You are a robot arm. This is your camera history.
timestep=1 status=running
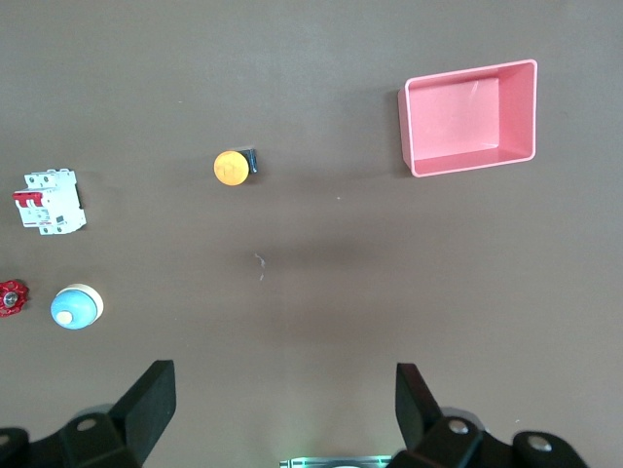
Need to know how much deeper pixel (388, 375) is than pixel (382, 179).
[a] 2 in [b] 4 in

b

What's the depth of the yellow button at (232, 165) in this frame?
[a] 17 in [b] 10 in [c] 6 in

a

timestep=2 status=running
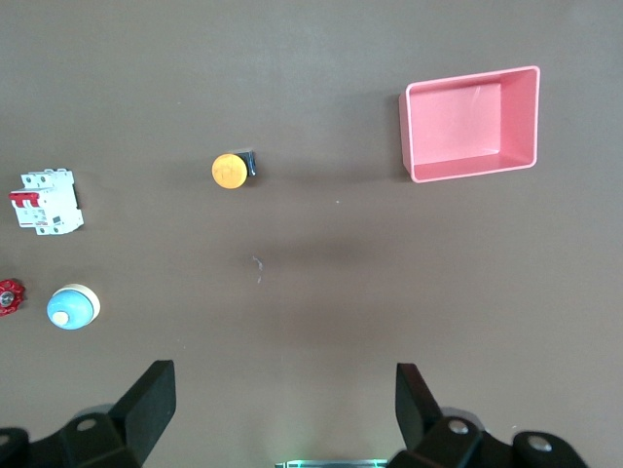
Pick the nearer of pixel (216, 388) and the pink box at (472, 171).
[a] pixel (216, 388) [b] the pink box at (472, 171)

b

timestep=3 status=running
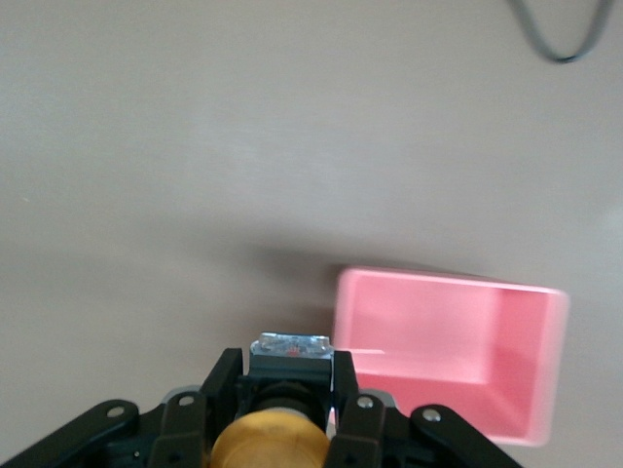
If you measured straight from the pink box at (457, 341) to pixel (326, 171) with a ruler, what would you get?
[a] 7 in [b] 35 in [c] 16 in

a

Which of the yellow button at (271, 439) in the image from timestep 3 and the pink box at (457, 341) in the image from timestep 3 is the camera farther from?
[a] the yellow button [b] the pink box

b

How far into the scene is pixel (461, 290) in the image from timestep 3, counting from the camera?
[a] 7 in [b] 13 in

b

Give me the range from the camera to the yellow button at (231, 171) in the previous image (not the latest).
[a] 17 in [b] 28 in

a

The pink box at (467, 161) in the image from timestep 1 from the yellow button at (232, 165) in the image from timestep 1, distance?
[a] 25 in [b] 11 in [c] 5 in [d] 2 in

b

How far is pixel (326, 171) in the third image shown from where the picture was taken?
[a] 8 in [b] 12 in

b

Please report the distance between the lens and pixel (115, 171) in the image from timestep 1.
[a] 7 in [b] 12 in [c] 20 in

c

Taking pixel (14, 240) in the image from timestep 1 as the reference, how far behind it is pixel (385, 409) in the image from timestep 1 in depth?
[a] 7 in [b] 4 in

b

